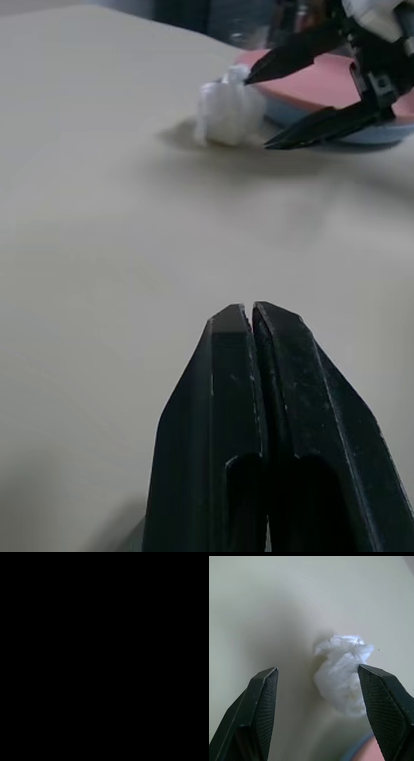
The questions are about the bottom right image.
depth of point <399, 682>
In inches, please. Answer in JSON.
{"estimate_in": 2.9}
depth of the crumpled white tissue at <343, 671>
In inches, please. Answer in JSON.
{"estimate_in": 4.4}
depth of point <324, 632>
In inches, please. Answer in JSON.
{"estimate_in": 6.9}
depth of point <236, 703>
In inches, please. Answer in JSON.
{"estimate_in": 2.5}
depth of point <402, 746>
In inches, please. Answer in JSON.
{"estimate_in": 2.4}
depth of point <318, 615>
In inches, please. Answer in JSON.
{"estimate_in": 7.0}
